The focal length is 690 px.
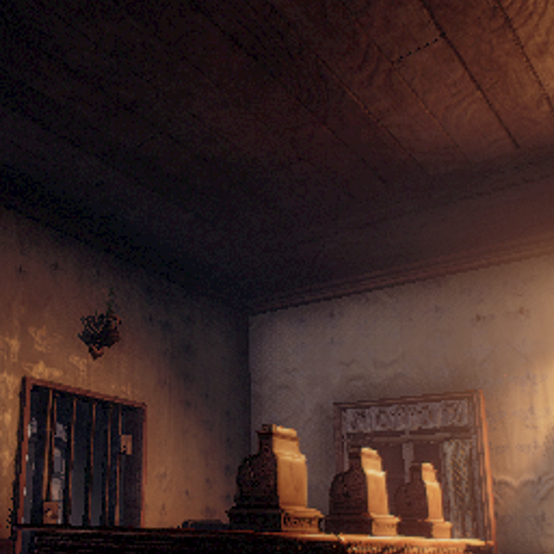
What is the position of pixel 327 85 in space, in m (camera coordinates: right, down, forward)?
(0.28, -1.27, 5.10)

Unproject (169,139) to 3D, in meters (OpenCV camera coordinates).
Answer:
(-0.87, -1.06, 5.54)

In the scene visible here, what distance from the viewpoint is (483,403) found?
24.7ft

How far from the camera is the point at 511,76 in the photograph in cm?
522

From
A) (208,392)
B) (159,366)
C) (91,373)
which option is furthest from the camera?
(208,392)

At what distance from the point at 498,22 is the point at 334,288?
172 inches

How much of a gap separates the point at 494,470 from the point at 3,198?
17.6 feet

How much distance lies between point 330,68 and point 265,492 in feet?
9.13

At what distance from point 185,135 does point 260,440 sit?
2.61 metres

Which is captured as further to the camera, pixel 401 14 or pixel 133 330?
pixel 133 330

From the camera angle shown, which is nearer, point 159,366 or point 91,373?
point 91,373

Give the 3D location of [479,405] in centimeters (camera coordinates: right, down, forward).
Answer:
(193, 133, 747)

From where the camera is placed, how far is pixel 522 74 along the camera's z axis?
5.21 meters

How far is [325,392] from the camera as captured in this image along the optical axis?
27.6ft

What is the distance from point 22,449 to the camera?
545 cm

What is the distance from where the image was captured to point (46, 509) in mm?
5559

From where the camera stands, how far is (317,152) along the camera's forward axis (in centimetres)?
591

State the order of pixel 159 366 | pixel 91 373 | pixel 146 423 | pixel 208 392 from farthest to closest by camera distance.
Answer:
pixel 208 392
pixel 159 366
pixel 146 423
pixel 91 373

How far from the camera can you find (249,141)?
5676 mm

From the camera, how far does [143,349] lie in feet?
23.8

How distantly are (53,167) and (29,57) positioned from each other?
4.68ft

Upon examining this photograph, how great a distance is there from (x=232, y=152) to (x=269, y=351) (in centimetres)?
372

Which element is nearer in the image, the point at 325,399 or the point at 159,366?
the point at 159,366
